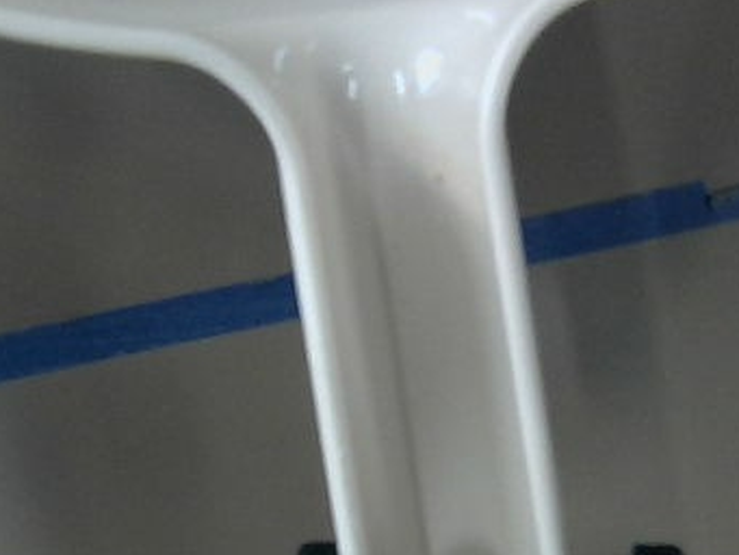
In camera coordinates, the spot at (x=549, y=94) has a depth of 19.7cm.
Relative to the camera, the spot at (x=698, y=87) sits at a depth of 19.8cm.
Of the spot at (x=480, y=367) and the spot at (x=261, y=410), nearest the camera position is the spot at (x=480, y=367).
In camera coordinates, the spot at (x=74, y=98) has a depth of 19.3cm.
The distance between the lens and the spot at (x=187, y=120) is 19.4cm.
